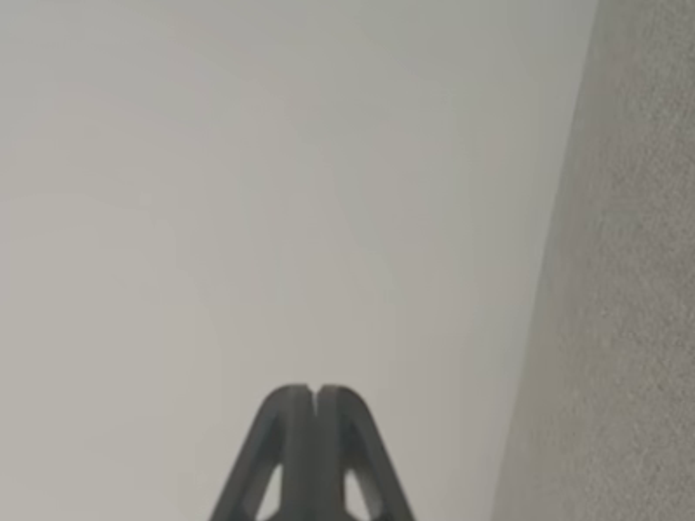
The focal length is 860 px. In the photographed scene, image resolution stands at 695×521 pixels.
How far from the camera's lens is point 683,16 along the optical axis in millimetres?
301

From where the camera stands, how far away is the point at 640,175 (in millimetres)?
330

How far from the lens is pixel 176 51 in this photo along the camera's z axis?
1.642 feet

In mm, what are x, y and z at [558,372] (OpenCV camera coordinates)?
(99, 53, 409)

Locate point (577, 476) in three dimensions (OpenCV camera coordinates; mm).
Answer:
(100, 94, 373)

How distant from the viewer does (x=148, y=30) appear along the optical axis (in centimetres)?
49.5

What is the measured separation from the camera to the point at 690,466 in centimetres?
27.3

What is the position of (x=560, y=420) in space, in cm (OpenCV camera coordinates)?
(9.9, 7.5, 40.4)

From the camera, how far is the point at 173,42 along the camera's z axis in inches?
19.63

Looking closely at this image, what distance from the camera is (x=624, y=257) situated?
33.7 cm

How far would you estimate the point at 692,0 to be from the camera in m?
0.297

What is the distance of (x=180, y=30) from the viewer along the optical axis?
1.631 ft
